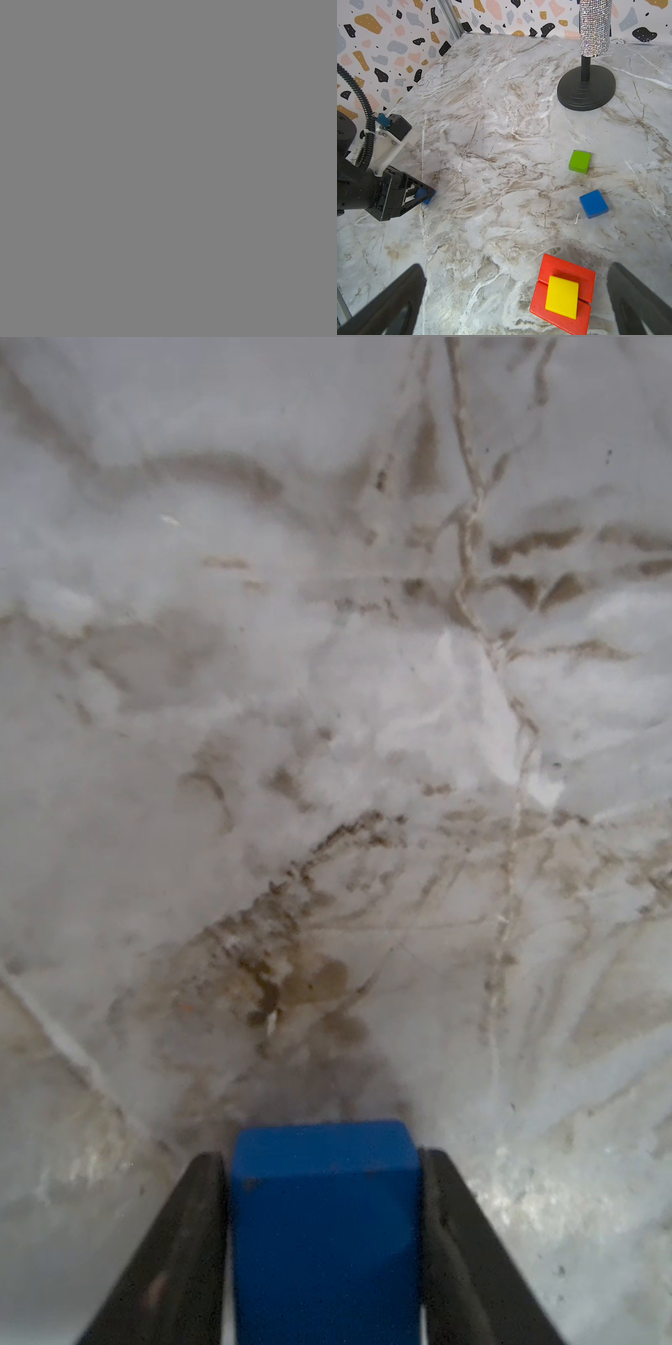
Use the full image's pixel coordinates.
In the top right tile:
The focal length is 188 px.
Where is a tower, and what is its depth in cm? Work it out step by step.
Position in the image: (562, 292)
Edge pixels: (535, 288), (591, 302)
Size in pixels = √((591 - 535)² + (302 - 288)²) = 58 px
True size ≈ 6.0 cm
Depth = focal length · true size / size in pixels = 188 · 6.0 / 58 = 19.4 cm
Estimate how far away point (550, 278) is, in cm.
20.2
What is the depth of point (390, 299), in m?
0.070
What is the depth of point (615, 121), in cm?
34.2
